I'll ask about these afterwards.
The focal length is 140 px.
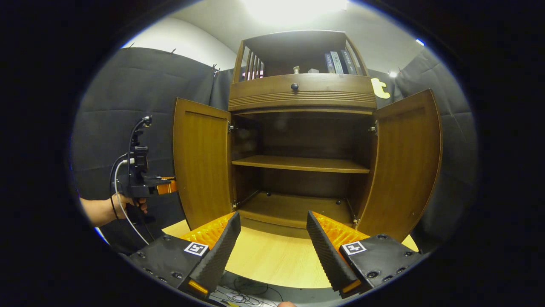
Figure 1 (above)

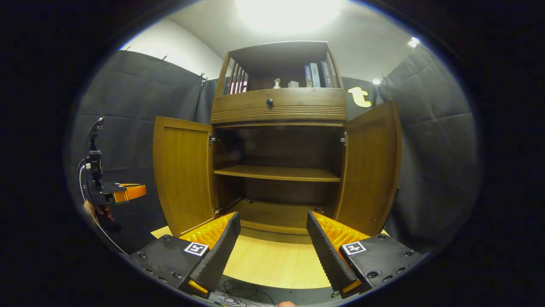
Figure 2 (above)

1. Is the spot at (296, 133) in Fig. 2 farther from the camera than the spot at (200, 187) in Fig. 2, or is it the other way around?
The spot at (296, 133) in Fig. 2
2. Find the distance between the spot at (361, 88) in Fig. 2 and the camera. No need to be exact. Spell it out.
One hundred four centimetres
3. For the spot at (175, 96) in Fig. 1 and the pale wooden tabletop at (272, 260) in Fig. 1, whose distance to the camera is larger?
The spot at (175, 96) in Fig. 1
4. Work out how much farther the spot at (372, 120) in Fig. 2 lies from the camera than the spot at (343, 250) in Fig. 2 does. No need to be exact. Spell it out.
Eighteen centimetres
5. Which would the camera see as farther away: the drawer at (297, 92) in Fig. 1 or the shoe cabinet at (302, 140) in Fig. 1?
The shoe cabinet
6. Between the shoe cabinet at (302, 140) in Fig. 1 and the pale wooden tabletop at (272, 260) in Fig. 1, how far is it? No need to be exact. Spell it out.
Seventy-one centimetres
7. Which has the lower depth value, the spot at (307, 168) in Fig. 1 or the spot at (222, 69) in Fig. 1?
The spot at (307, 168) in Fig. 1
